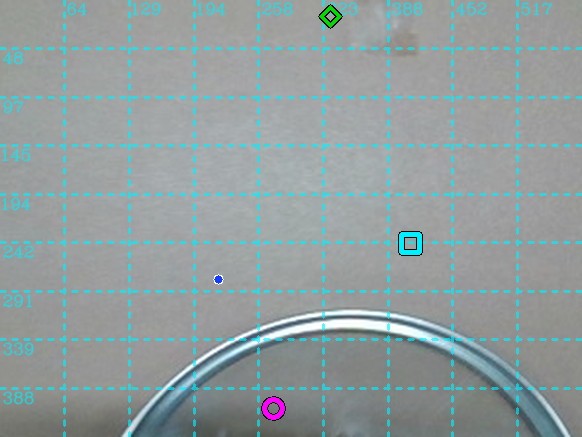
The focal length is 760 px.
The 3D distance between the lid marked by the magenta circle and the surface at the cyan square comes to 2.8 inches.
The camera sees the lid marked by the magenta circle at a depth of 9.9 inches.
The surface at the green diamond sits 10.5 inches from the camera.
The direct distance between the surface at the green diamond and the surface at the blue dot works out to 3.9 inches.
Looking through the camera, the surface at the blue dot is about 10.0 inches away.
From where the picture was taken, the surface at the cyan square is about 10.2 inches away.
